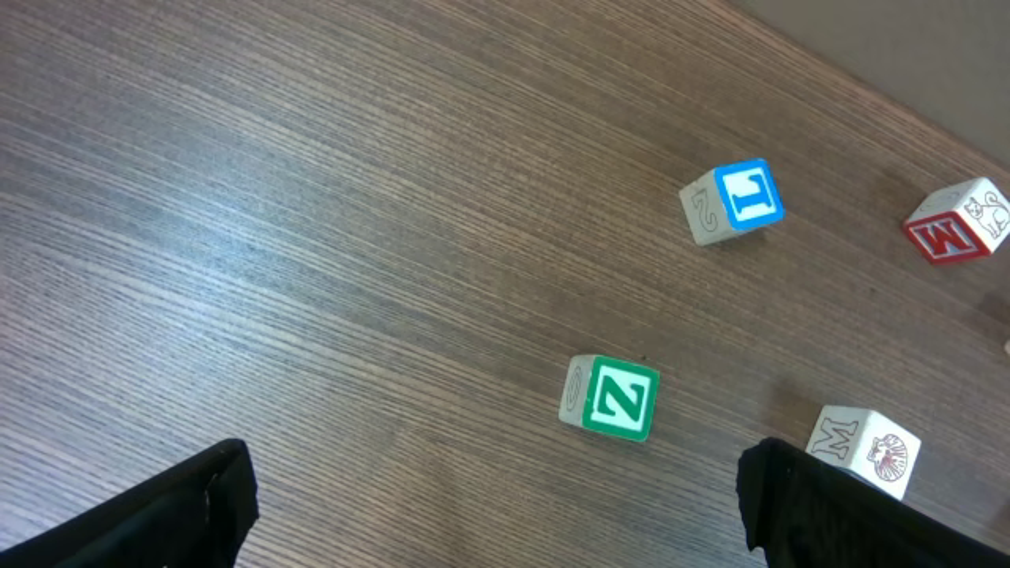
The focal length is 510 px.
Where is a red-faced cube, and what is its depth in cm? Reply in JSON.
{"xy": [958, 223], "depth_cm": 26.4}
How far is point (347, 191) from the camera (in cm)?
23.5
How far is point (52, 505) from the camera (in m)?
0.192
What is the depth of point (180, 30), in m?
0.234
